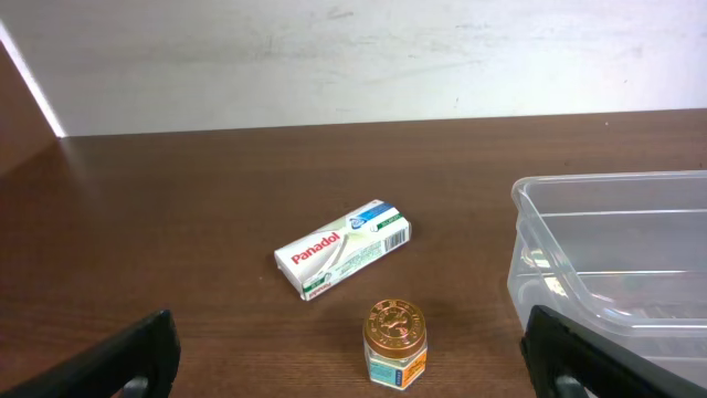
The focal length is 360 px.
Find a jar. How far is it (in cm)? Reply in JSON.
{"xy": [393, 325], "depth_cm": 22.4}
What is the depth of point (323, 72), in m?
0.577
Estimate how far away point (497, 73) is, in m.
0.573
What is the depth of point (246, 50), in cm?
55.9
